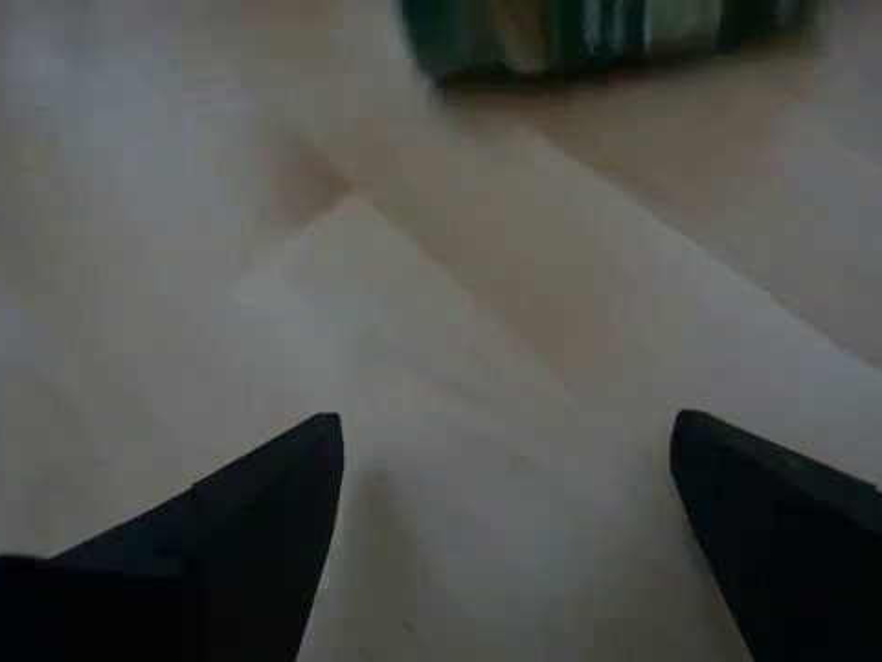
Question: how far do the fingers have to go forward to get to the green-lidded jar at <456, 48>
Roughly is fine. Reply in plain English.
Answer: Along the tool axis, the green-lidded jar at <456, 48> sits beyond the tool tip by 5 cm.

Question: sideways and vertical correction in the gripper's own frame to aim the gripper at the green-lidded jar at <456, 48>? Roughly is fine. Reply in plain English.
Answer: The in-plane displacement from the gripper axis to the green-lidded jar at <456, 48> amounts to 1 cm left and 7 cm up.

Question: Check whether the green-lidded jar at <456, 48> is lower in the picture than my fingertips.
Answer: No.

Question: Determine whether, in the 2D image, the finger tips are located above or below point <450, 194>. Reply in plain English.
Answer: In the 2D image, the finger tips are below point <450, 194>.

